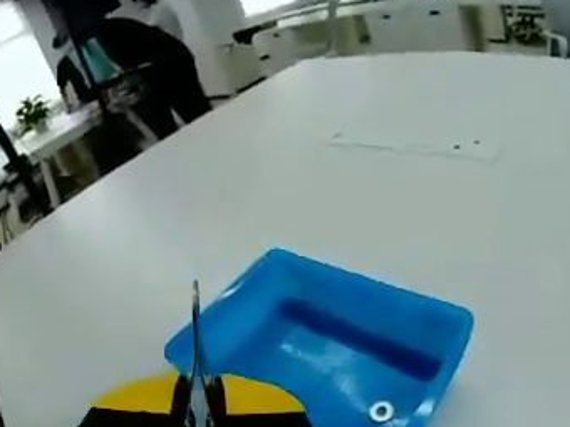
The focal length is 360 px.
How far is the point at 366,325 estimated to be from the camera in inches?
9.66

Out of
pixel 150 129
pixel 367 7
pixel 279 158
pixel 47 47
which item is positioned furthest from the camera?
pixel 47 47

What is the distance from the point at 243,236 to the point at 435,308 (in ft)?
0.82

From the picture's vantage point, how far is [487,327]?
8.83 inches

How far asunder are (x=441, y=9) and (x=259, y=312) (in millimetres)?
2487

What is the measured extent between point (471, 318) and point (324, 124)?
492mm

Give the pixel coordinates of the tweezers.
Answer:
(195,335)

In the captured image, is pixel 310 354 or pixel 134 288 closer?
pixel 310 354

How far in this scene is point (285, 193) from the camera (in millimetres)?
458

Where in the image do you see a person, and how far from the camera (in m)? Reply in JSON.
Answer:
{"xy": [143, 51], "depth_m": 1.777}

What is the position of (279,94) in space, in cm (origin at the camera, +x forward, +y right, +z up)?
(87.4, -0.6, 30.2)

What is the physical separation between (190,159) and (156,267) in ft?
1.03

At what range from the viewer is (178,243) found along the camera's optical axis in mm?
421

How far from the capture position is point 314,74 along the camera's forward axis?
3.171 ft

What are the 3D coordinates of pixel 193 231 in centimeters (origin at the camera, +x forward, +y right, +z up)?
(43.6, -11.4, -2.4)

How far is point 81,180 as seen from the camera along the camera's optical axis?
2710 mm

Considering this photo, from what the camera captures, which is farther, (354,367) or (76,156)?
(76,156)

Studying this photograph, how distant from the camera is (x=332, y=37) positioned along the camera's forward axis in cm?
214.1

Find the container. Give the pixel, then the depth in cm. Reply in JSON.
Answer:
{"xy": [326, 352], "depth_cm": 24.6}

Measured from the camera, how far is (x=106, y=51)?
5.006 feet
